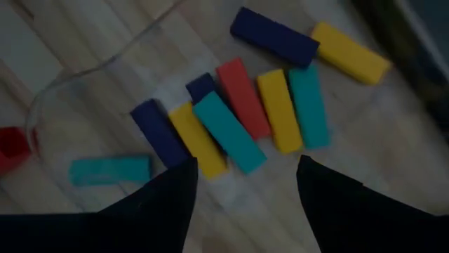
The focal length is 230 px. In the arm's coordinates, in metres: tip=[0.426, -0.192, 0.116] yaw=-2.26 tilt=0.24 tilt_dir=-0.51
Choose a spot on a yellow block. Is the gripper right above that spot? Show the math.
Yellow block: at (360, 62)
Where the gripper would land: (243, 136)
Offset right in the picture ≈ 0.104 m
Offset up in the picture ≈ 0.065 m
Picture right, in the arm's axes = (cos(yaw), sin(yaw)) = (cos(-2.26), sin(-2.26)) = (-0.636, -0.772)
Picture up, in the arm's axes = (-sin(yaw), cos(yaw)) = (0.772, -0.636)
Move = offset right · picture right + offset up · picture up = 0.104 · (-0.636, -0.772) + 0.065 · (0.772, -0.636) = (-0.016, -0.122) m
New position = tip + move = (0.426, -0.192) + (-0.016, -0.122) = (0.410, -0.314) m
Length of the move = √((-0.016)² + (-0.122)²) = 0.123 m
Lined up (within 0.02 m)? 0.123 ≥ 0.02, so no
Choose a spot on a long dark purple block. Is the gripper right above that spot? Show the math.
Long dark purple block: at (255, 28)
Where the gripper would land: (243, 136)
Offset right in the picture ≈ 0.009 m
Offset up in the picture ≈ 0.091 m
Picture right, in the arm's axes = (cos(yaw), sin(yaw)) = (cos(-2.26), sin(-2.26)) = (-0.636, -0.772)
Picture up, in the arm's axes = (-sin(yaw), cos(yaw)) = (0.772, -0.636)
Move = offset right · picture right + offset up · picture up = 0.009 · (-0.636, -0.772) + 0.091 · (0.772, -0.636) = (0.065, -0.065) m
New position = tip + move = (0.426, -0.192) + (0.065, -0.065) = (0.491, -0.257) m
Length of the move = √(0.065² + (-0.065)²) = 0.092 m
Lined up (within 0.02 m)? 0.092 ≥ 0.02, so no
